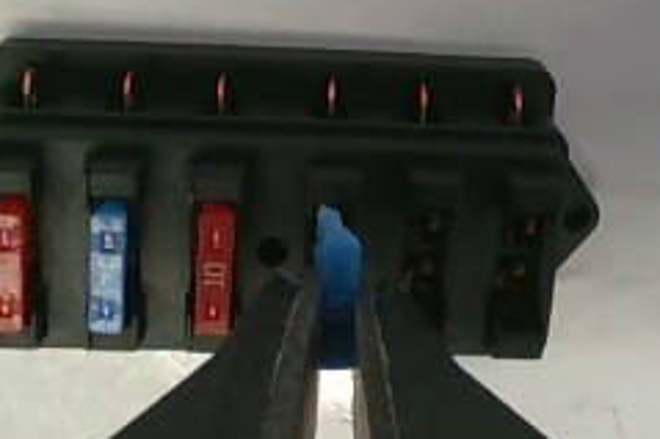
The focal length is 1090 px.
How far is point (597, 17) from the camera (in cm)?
18.9
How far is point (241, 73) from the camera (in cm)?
17.6
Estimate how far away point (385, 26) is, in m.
0.187
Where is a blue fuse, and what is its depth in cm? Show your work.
Pixel: (111, 222)
Edge pixels: (107, 202), (107, 332)
Size in pixels = 332 - 202 = 130 px
Real size ≈ 2.0 cm
Distance from the camera = focal length · real size / size in pixels = 1090 · 2.0 / 130 = 16.8 cm
